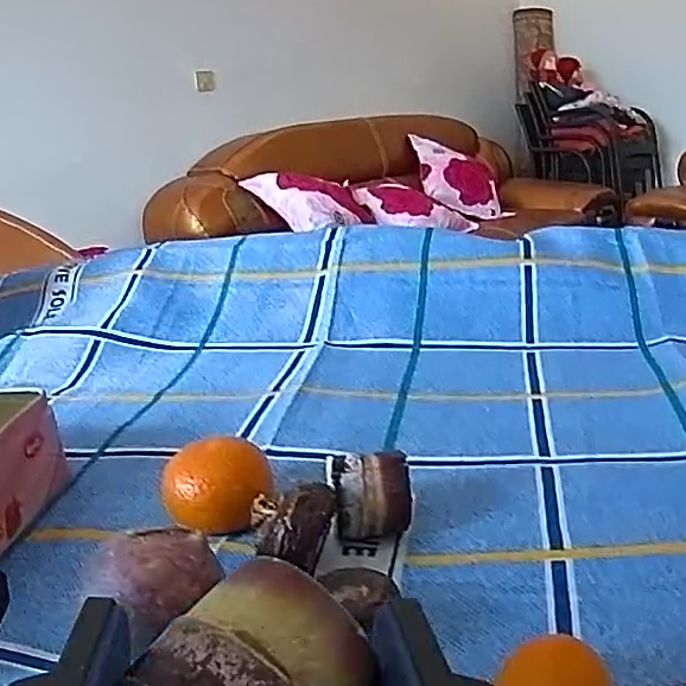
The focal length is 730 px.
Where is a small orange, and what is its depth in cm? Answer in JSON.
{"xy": [208, 487], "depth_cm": 29.5}
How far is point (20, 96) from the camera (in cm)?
229.9
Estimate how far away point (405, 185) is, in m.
2.999
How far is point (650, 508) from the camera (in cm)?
26.8
